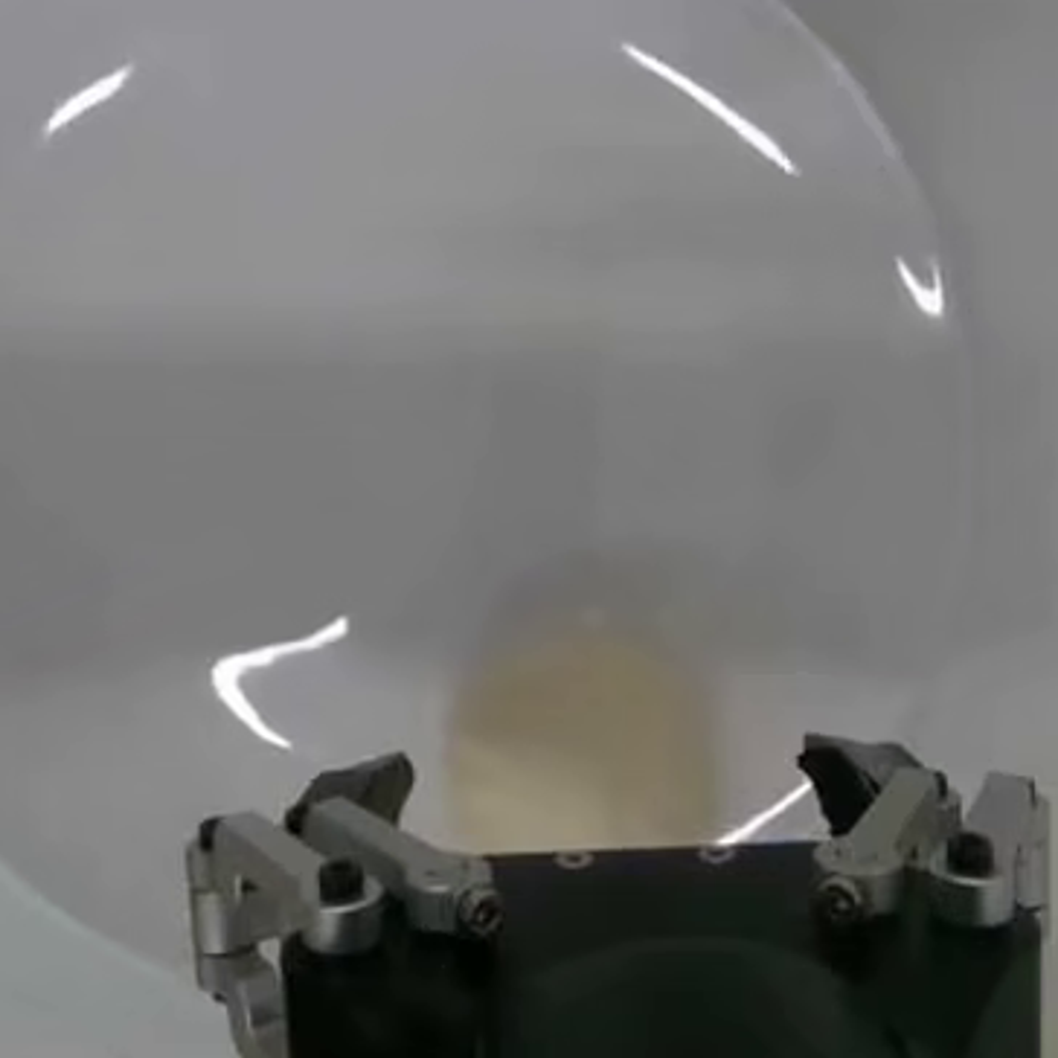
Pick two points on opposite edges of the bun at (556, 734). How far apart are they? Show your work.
Actual size ≈ 7.9 cm
Opposite edges: (445, 740), (709, 728)
Size in the image = √((709 − 445)² + (740 − 728)²) = 264 px
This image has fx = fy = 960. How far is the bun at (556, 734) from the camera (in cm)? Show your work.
Distance = focal length × actual size / size in the image = 960 × 7.9 / 264 = 28.7 cm
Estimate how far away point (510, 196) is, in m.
0.271
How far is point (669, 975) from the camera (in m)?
0.133
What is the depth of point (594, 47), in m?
0.269
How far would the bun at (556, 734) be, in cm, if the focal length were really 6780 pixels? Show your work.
Distance = focal length × actual size / size in the image = 6780 × 7.9 / 264 = 202.9 cm
